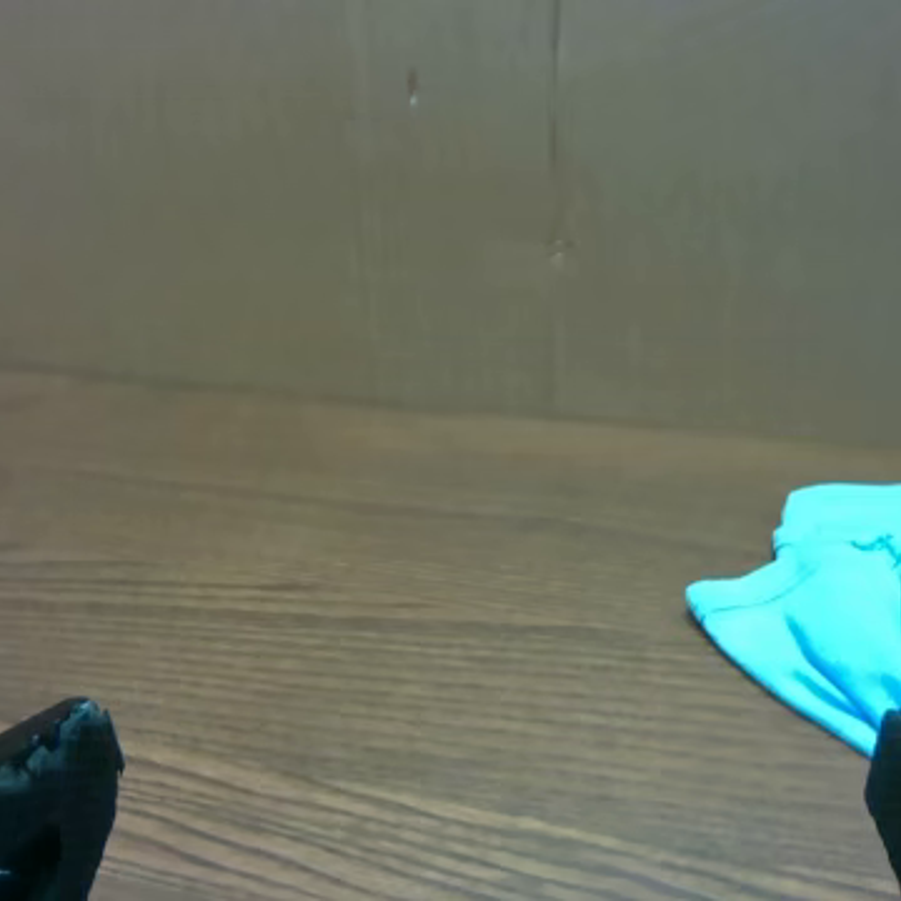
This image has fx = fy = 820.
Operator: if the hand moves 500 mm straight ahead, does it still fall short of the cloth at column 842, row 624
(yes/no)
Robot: no
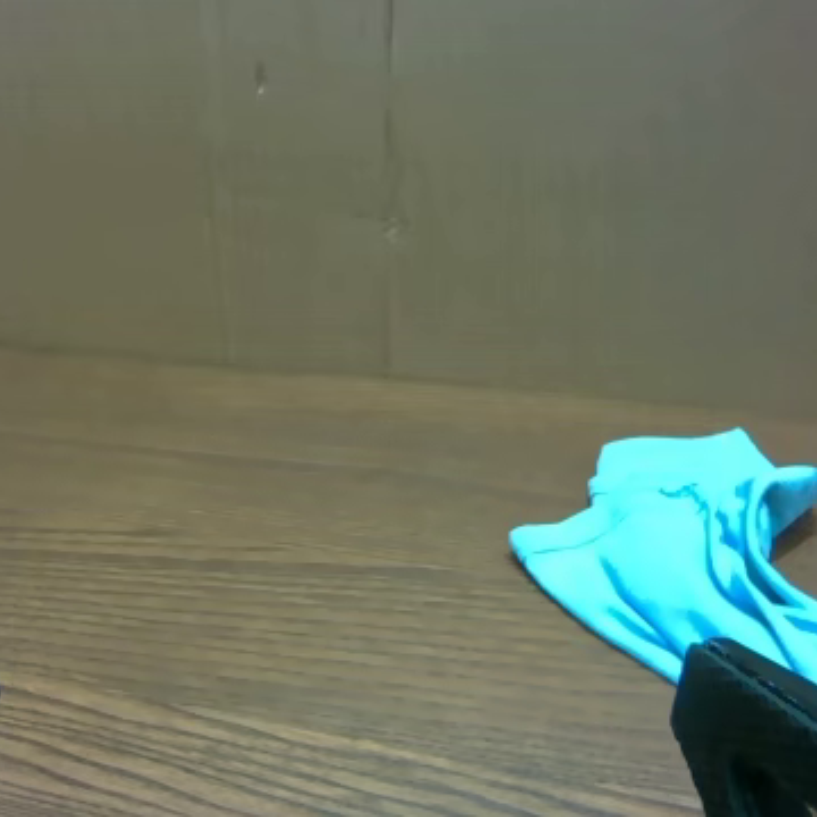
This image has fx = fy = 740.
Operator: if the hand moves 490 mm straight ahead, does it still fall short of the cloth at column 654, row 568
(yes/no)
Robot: no
